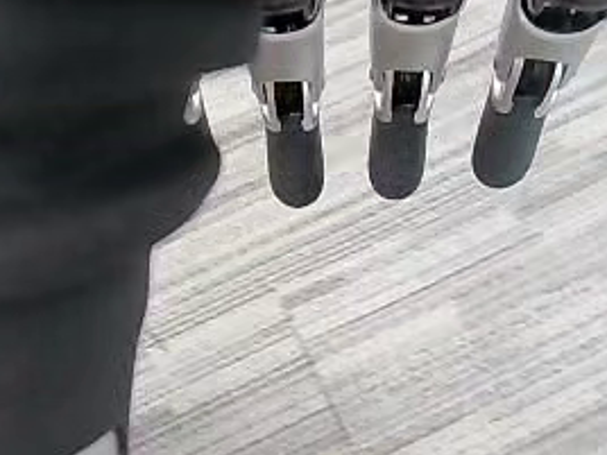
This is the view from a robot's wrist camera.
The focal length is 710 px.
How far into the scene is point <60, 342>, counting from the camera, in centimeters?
5.1 centimeters.
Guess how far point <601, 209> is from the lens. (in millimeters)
658 millimeters.
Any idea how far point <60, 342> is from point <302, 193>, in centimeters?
16.8 centimeters.
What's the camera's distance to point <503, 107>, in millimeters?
179 millimeters.
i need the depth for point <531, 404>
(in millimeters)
566 millimeters.
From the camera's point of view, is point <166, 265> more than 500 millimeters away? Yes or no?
Yes.
